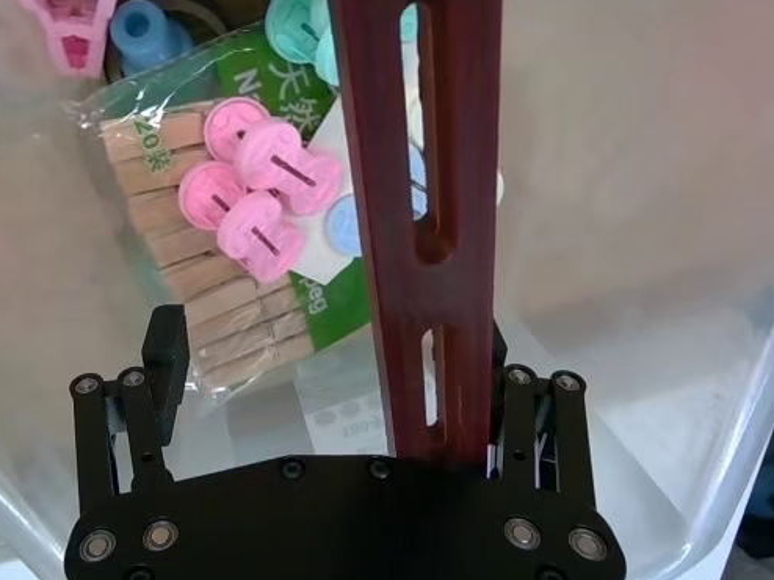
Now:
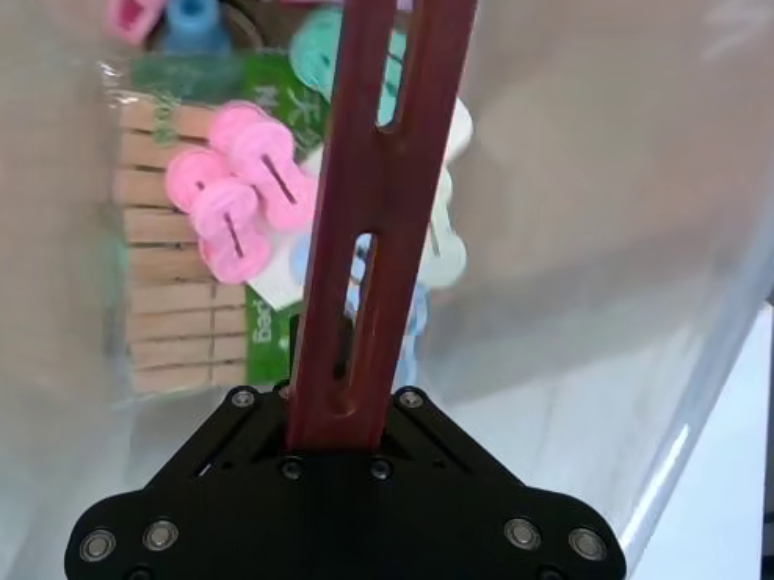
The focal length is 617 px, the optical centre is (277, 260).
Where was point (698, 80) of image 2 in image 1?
out of view
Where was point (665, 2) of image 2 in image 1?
out of view
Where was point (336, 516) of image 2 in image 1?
on the gripper
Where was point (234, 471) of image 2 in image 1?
on the gripper
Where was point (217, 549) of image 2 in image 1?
on the gripper
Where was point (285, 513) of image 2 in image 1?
on the gripper
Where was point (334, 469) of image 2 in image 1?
on the gripper
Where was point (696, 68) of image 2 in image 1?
out of view
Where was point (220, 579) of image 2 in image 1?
on the gripper
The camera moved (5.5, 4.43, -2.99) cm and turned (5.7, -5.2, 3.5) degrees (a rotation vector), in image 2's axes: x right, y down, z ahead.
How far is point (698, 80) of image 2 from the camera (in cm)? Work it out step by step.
Match in image 1: out of view, so can't triangulate
Depth ≈ 29.7 cm
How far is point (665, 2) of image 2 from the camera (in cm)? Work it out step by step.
Match in image 1: out of view, so can't triangulate
Depth ≈ 27.6 cm
